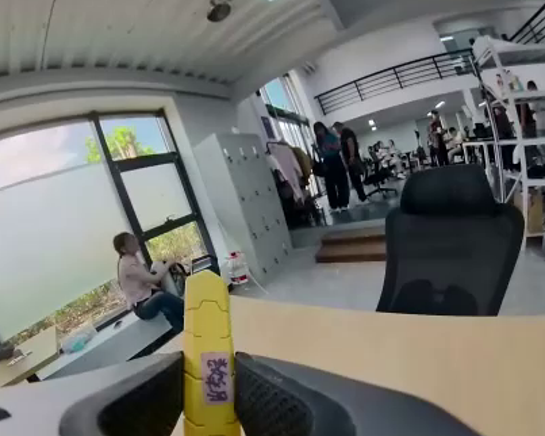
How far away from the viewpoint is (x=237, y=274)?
2051 mm

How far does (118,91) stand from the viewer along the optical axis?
1501 millimetres

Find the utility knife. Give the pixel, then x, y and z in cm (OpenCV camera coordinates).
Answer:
(211, 405), at (-2.4, 9.0, 7.2)

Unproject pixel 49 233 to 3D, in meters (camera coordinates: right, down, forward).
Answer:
(-1.797, 0.032, 1.075)

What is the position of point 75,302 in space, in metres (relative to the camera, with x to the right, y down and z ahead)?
(-1.671, 0.678, 1.144)

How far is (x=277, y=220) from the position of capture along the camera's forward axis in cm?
250.6

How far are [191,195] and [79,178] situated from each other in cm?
120.8

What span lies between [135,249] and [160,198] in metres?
0.73

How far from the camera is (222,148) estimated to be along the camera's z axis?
197.1 cm

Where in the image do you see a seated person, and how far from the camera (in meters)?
(142, 278), 1.340 meters

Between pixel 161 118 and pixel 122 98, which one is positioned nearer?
pixel 122 98

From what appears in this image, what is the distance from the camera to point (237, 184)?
2.04 meters

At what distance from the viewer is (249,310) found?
55.5 centimetres

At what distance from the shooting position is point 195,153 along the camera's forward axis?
6.853 feet

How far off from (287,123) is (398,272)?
4.26 meters

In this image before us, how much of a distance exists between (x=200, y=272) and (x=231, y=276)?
2.07m

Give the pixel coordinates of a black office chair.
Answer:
(449, 241)

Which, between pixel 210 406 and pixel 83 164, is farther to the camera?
pixel 83 164

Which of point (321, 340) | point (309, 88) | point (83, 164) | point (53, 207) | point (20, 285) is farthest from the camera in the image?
point (309, 88)

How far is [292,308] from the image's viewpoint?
51.8cm
